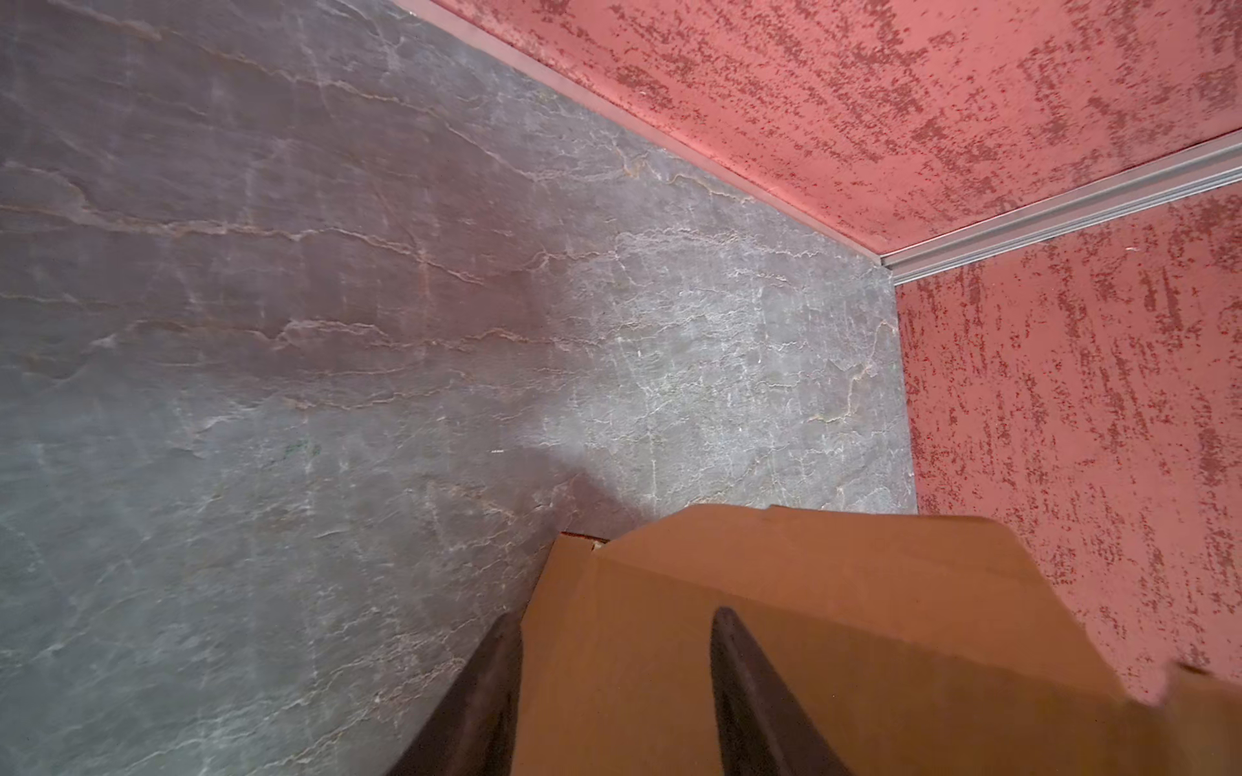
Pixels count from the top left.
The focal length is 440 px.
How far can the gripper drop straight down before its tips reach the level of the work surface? 13.7 centimeters
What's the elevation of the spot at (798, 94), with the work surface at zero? 7.1 centimeters
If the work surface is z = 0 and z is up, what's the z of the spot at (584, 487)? 0.0 centimeters
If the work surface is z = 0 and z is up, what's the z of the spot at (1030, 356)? 10.9 centimeters
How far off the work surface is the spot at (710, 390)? 0.0 centimeters
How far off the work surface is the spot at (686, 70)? 3.7 centimeters
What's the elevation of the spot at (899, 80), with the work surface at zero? 12.1 centimeters
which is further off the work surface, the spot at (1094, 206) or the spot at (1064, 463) the spot at (1094, 206)
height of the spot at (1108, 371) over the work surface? 16.5 centimeters
